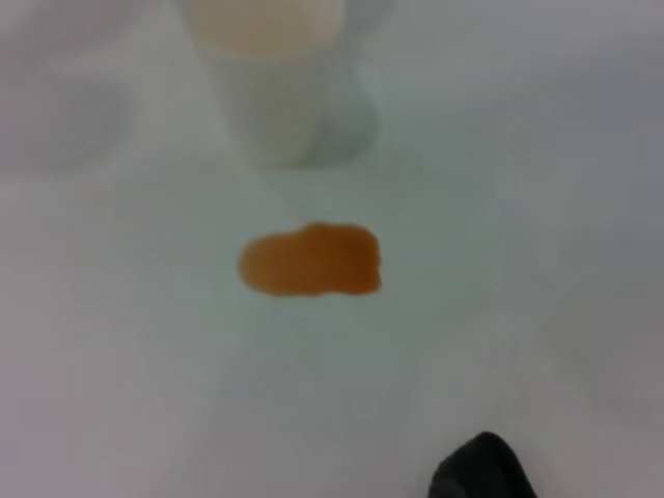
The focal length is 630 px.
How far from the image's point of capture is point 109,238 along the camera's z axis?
304 mm

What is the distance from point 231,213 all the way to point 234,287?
44 mm

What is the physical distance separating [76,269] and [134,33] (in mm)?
169

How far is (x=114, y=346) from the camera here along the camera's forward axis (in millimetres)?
273

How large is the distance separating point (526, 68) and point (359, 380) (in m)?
0.23

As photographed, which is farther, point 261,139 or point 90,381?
point 261,139

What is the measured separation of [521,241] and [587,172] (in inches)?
2.54

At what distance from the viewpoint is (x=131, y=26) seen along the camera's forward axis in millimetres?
390

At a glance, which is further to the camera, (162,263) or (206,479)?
(162,263)

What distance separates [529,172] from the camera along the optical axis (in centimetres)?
34.3

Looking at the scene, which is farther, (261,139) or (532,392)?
(261,139)

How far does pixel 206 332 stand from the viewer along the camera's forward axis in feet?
0.92

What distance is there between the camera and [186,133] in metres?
0.34

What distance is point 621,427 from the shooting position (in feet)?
0.88

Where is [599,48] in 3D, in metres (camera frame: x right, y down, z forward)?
(0.165, -0.129, 0.404)

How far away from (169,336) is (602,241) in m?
0.22

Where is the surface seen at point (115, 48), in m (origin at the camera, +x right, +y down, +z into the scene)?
(-0.133, -0.121, 0.378)

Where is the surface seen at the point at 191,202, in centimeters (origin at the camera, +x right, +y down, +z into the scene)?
(-7.5, -2.4, 31.9)

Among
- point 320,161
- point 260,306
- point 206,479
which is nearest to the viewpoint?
point 206,479

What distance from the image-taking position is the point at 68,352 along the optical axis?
27.1cm

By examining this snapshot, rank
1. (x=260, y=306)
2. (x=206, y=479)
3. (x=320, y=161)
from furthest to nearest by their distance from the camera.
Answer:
(x=320, y=161)
(x=260, y=306)
(x=206, y=479)

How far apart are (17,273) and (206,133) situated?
11.9cm

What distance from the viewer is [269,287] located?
29.4 centimetres
